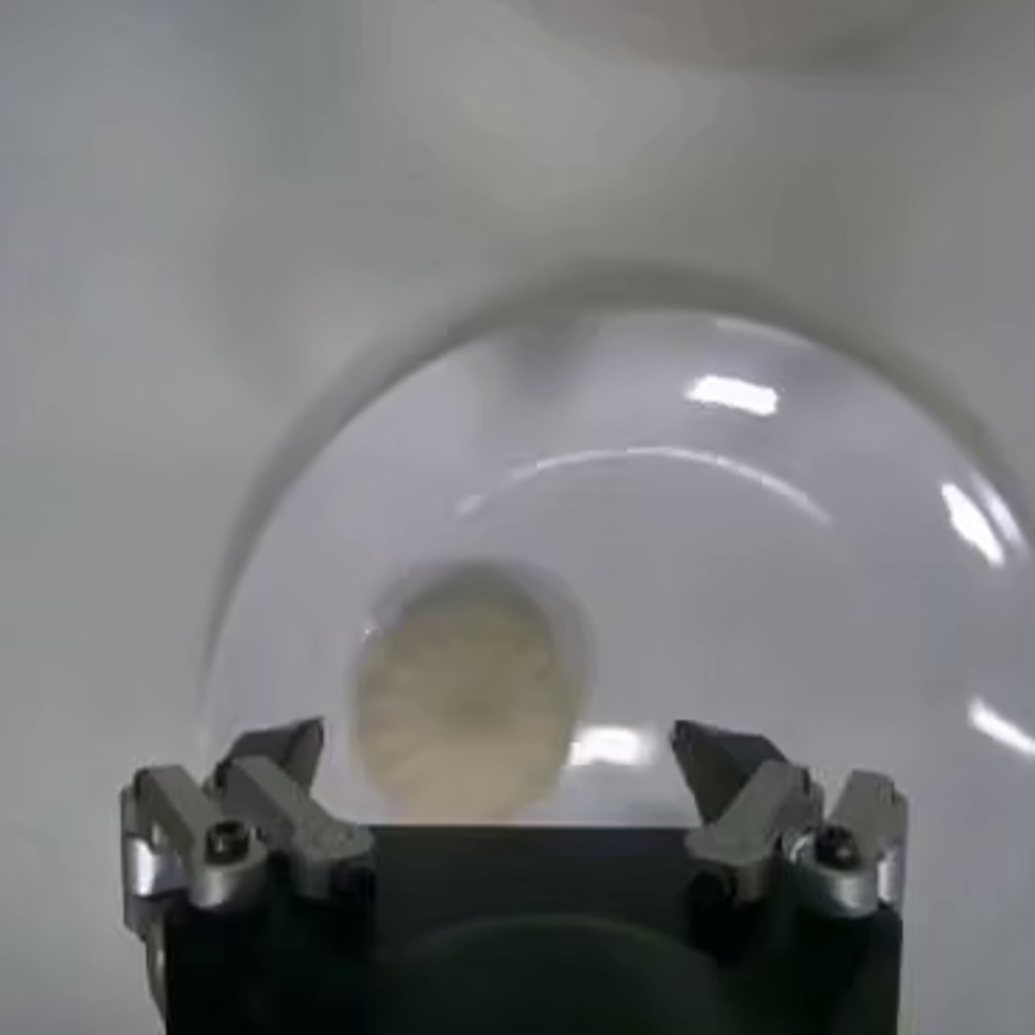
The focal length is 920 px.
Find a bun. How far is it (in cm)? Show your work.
Position in the image: (465, 693)
Endpoints: (352, 691), (583, 691)
Span in pixels = 583 - 352 = 231 px
Actual span: about 8.6 cm
Depth = focal length * actual span / span in pixels = 920 * 8.6 / 231 = 34.3 cm
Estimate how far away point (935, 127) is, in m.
0.36
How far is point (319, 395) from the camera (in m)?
0.35
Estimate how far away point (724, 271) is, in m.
0.35
